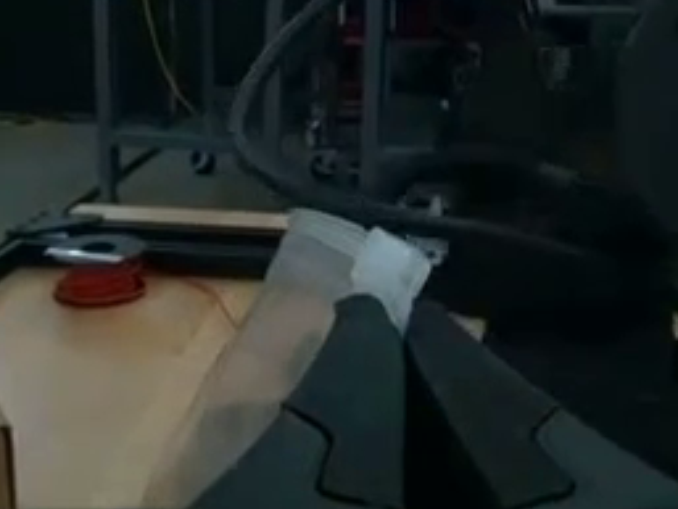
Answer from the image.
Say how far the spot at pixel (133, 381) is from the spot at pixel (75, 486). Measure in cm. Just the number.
10.6
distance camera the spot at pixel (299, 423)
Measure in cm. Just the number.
7.3
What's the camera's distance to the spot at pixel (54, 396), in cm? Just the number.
47.7
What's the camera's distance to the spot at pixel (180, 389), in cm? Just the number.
48.8
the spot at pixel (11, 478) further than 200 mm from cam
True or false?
True
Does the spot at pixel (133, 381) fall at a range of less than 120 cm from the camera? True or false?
True
